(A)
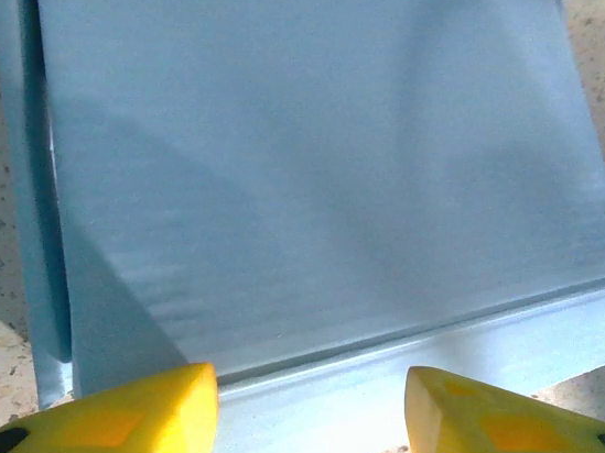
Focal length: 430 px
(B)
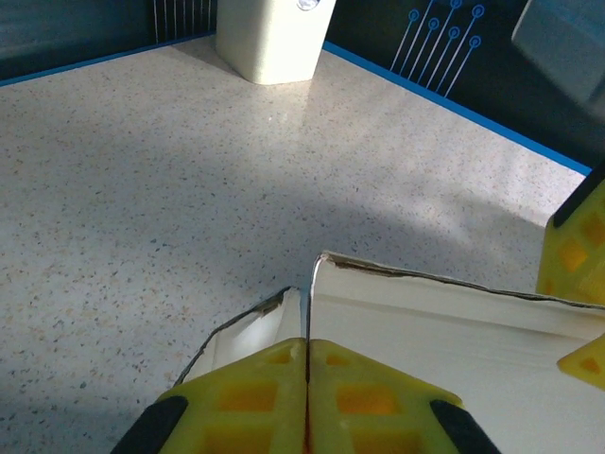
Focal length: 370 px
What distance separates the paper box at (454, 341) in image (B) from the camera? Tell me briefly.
Looks like 12.7 cm.
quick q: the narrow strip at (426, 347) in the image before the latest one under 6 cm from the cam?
No
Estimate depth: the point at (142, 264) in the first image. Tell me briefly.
It's about 9.8 cm away.
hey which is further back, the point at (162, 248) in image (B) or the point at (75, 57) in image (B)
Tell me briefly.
It's the point at (75, 57) in image (B).
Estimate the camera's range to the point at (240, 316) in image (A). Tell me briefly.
Approximately 10.3 cm.
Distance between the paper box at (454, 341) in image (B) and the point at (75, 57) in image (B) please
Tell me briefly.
Straight line: 52.9 cm.
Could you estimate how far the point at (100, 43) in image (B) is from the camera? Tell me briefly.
Its depth is about 47.1 cm.
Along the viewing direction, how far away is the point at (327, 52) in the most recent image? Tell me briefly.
It's roughly 64.7 cm from the lens.
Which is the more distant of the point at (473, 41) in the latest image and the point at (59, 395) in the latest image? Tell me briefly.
The point at (473, 41) in the latest image is the farther one.
